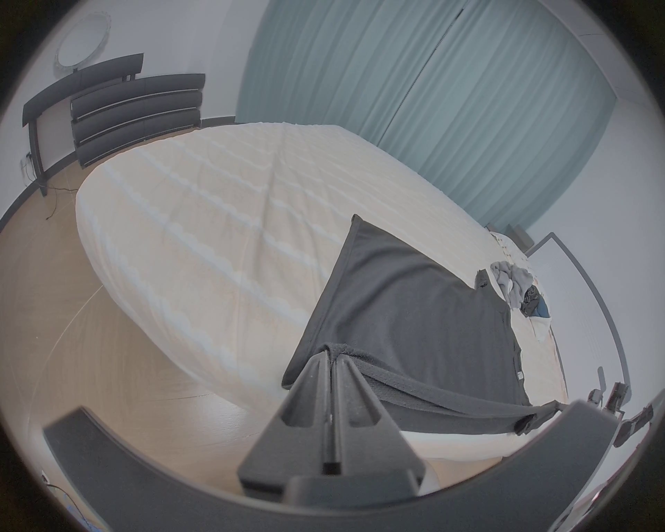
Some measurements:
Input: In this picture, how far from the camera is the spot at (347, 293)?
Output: 0.231 m.
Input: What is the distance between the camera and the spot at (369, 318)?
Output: 0.221 m.
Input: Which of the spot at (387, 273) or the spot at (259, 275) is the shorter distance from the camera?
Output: The spot at (259, 275).
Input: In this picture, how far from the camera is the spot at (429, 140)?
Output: 1.178 m.
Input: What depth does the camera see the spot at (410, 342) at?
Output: 0.223 m.
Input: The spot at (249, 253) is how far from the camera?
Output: 0.206 m.
